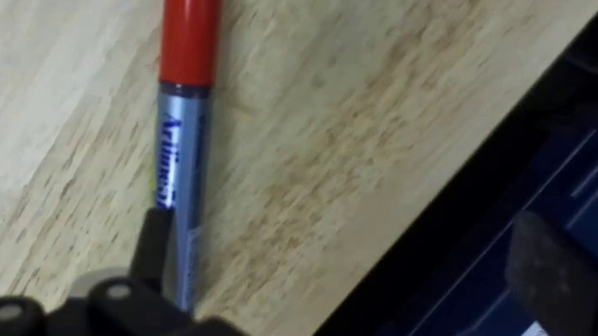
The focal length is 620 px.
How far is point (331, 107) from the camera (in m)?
0.211
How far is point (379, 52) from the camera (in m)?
0.204
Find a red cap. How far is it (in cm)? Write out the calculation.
Location: (188, 35)
Edge pixels: (162, 19), (218, 23)
Size in the image = √((218 - 162)² + (23 - 19)²) = 56 px
True size ≈ 1.6 cm
Distance from the camera = focal length · true size / size in the image = 620 · 1.6 / 56 = 17.7 cm
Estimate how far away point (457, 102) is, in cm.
21.2
